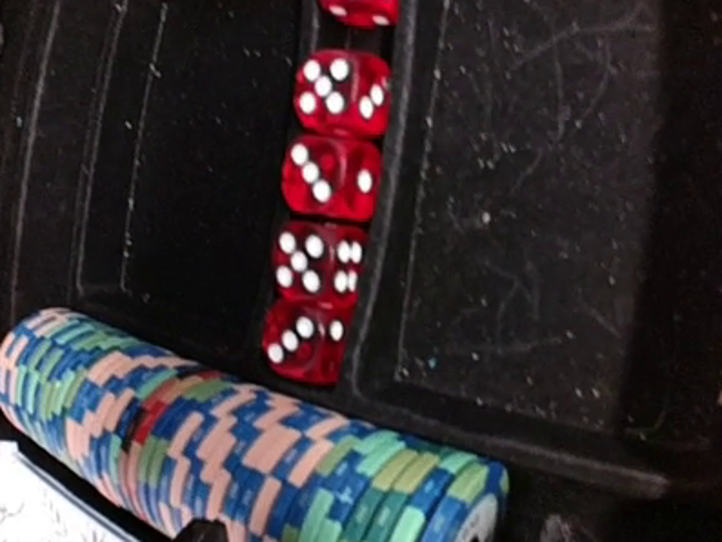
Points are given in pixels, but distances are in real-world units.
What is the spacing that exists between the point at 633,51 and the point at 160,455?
0.119 meters

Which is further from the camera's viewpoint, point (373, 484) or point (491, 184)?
point (491, 184)

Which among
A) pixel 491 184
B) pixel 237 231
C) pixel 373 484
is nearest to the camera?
pixel 373 484

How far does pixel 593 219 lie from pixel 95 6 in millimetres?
148

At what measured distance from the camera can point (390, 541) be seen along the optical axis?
89 mm

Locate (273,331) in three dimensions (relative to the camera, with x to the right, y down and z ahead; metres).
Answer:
(-0.018, 0.013, 0.128)

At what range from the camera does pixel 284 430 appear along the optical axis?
0.364 ft

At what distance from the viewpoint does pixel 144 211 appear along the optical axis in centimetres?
17.4

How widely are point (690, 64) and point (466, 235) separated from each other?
0.054m

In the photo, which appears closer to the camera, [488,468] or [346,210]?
[488,468]

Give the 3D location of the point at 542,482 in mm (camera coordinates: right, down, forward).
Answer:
(33, 39, 106)

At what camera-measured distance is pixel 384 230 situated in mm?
120

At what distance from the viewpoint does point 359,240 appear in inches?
4.95

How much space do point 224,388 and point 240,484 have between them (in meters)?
0.026

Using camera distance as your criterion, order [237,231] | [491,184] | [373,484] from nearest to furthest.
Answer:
1. [373,484]
2. [491,184]
3. [237,231]

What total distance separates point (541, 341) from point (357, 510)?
46mm

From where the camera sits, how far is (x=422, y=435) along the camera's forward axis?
0.110 m

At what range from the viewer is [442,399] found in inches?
4.70

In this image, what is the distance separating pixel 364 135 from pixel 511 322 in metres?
0.048

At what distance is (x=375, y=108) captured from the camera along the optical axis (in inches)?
4.83

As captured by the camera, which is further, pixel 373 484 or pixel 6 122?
pixel 6 122

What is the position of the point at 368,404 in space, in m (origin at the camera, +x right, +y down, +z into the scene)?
(0.001, 0.026, 0.117)

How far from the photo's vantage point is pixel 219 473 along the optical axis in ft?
0.352
